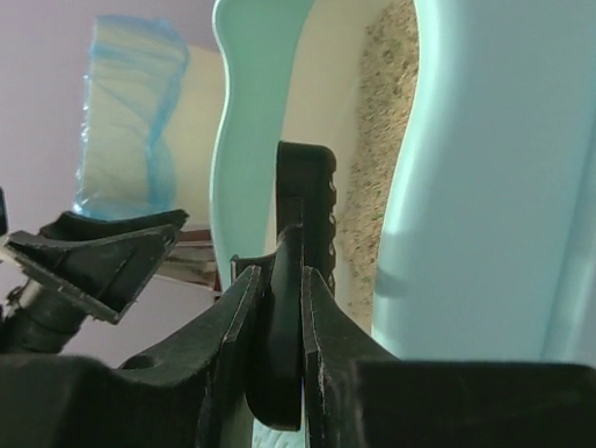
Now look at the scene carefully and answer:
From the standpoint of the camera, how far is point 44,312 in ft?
1.213

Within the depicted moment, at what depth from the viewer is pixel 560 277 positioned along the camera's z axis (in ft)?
0.573

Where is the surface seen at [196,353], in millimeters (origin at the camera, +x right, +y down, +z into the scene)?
(-18, 23, 80)

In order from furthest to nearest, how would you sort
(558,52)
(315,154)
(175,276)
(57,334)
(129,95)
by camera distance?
1. (175,276)
2. (129,95)
3. (57,334)
4. (315,154)
5. (558,52)

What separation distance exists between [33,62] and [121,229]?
46.3 centimetres

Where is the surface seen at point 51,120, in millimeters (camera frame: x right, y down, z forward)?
(-409, -172, 750)

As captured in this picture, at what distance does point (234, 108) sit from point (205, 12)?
520 mm

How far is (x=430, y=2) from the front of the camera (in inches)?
6.10

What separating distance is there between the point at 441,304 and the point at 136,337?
2.716 feet

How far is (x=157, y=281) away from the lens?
883 millimetres

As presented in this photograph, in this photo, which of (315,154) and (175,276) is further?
(175,276)

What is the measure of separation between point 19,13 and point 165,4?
22.8cm

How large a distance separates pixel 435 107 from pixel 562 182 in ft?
0.190

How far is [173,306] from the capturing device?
0.906 m

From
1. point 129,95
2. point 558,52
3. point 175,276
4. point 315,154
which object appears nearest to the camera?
point 558,52

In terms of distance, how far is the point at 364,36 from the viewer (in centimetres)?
42.8

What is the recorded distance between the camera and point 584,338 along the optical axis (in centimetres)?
16.9

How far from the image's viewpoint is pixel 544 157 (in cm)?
16.6

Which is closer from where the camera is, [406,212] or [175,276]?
[406,212]

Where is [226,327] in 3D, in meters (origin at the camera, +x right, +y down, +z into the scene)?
(-0.015, 0.021, 0.094)

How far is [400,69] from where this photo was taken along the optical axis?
0.396 meters

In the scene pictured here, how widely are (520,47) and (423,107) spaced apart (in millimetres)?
38

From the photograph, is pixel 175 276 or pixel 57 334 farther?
pixel 175 276
